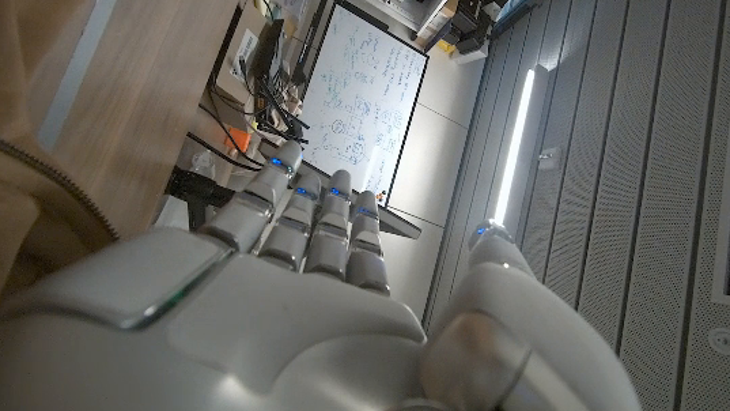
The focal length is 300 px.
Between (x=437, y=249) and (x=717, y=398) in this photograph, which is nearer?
(x=717, y=398)

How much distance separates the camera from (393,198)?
241.1cm

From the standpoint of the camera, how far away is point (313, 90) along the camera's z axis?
199.5cm

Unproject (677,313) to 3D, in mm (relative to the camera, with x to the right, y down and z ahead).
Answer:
(1118, 357, 1009)

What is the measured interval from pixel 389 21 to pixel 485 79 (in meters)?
1.00

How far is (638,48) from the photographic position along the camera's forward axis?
55.71 inches

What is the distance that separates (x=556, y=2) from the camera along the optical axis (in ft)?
6.82

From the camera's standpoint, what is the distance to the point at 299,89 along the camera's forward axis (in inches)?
77.85

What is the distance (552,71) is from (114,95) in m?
2.31

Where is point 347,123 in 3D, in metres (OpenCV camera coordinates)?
(-0.114, -0.519, 2.059)

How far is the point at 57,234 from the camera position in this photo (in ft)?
0.52

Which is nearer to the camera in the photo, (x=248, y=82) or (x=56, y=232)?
(x=56, y=232)

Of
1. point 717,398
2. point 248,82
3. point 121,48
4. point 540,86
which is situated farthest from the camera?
point 540,86

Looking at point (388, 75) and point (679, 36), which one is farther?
point (388, 75)

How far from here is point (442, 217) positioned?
2534 millimetres

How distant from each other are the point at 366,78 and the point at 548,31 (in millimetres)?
1344

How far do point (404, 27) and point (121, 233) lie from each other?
242.6 centimetres

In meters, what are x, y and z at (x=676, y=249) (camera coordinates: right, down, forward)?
(1.174, 0.154, 1.061)

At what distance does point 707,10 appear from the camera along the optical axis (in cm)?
118.2

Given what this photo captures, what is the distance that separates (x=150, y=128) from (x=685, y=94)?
1.82 meters

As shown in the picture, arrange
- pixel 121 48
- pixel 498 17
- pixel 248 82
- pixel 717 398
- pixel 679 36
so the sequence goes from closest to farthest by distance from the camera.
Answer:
pixel 121 48 → pixel 248 82 → pixel 717 398 → pixel 679 36 → pixel 498 17

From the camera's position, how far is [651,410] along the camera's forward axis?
1.01m

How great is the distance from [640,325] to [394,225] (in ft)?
3.81
